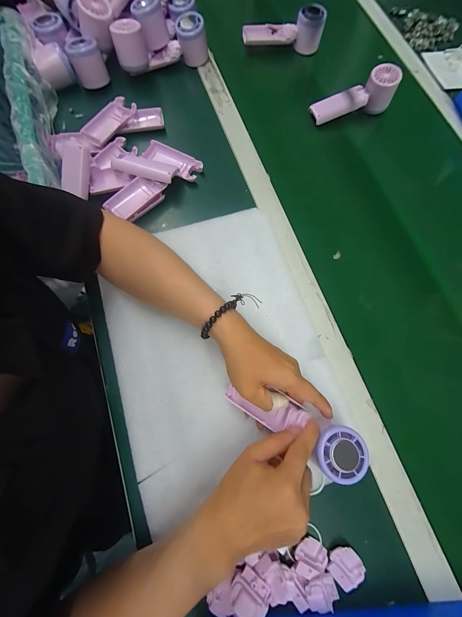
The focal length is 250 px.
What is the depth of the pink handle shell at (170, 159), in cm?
43.4
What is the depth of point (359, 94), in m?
0.455
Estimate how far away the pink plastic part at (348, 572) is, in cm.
28.1
